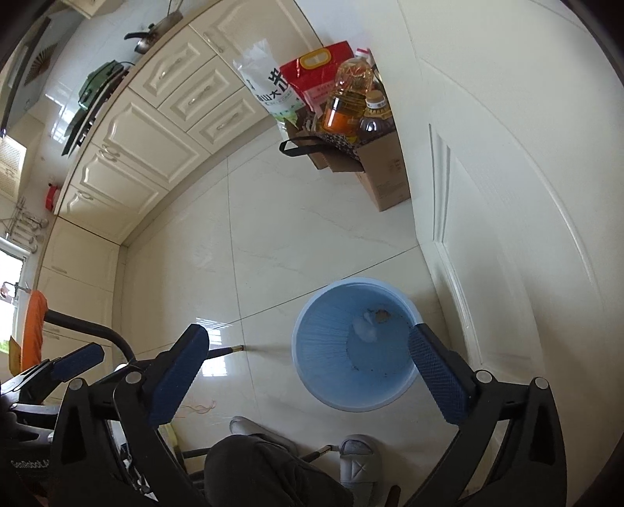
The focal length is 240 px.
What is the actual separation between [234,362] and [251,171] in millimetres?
900

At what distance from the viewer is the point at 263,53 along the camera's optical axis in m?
0.667

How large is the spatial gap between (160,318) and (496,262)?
1.450 meters

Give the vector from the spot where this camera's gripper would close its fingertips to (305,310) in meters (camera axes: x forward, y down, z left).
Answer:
(0.343, 0.071, 0.001)

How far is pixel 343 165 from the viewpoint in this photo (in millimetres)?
611

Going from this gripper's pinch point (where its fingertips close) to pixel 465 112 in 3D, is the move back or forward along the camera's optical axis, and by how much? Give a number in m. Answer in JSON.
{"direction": "back", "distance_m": 0.020}

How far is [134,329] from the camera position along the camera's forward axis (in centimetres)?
128.0

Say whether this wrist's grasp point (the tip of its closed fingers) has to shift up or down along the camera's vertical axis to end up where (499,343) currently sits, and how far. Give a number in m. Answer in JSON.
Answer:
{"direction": "down", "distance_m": 0.063}

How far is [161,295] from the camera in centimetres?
120.6

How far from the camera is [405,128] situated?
0.887ft

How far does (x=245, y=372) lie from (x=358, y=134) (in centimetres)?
86.3

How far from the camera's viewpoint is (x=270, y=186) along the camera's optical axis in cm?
104.9

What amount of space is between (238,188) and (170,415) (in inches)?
47.09

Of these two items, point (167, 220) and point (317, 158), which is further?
point (167, 220)

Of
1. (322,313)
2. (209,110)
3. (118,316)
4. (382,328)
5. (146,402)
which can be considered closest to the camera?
(146,402)

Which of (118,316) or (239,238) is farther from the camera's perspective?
(118,316)

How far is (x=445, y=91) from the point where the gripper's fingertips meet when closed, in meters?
0.181

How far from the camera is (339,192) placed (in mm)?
875

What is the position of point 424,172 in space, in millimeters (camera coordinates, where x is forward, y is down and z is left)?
(291, -116, -165)

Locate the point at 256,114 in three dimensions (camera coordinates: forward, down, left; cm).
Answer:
(111.0, -76.1, 26.3)

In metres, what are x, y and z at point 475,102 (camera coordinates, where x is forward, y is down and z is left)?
(0.092, -0.090, -0.100)

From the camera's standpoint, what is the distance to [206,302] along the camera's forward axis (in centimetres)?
101.2

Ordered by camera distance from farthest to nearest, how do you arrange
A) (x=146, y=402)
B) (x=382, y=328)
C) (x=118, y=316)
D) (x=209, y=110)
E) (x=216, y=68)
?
(x=118, y=316), (x=209, y=110), (x=216, y=68), (x=382, y=328), (x=146, y=402)

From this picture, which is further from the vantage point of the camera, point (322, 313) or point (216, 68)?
point (216, 68)

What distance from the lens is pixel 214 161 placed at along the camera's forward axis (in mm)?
1317

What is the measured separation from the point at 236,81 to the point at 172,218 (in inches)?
36.99

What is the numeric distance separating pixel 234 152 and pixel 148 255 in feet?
3.006
